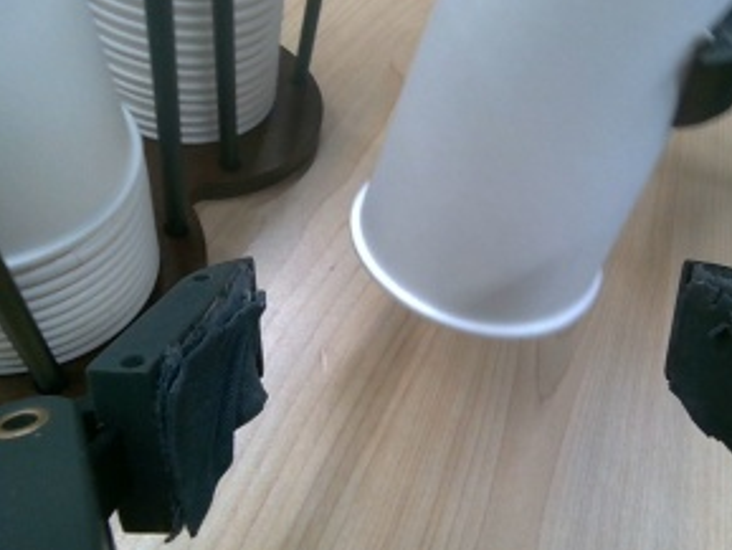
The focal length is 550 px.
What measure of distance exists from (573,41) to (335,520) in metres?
0.143

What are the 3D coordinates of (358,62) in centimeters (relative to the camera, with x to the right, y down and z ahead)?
(-0.3, -11.5, 30.1)

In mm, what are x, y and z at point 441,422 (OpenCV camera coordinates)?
(27, 52, 191)

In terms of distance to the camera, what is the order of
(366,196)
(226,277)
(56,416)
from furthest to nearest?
(366,196) → (226,277) → (56,416)

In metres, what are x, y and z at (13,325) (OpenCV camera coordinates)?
(-0.077, 0.011, 0.127)

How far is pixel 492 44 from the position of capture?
0.105 metres

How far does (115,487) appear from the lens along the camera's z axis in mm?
69

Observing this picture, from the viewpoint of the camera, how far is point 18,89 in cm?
10.7

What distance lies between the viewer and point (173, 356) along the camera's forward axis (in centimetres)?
7.2

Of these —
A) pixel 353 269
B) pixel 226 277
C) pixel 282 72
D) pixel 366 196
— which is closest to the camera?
pixel 226 277

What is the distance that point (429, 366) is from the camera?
20.2 centimetres

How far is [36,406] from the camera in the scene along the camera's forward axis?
2.66 inches

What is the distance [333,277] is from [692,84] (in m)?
0.143

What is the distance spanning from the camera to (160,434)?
7.0 centimetres

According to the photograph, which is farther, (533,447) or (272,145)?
(272,145)

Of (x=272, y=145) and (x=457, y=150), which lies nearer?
(x=457, y=150)

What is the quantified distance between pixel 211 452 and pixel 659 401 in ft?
0.636

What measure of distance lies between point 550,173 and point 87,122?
0.102m

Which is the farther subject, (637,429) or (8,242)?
(637,429)

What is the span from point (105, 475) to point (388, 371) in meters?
0.138

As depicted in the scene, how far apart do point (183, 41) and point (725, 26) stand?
0.529ft

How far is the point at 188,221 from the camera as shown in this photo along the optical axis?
0.201m

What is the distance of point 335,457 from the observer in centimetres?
17.7
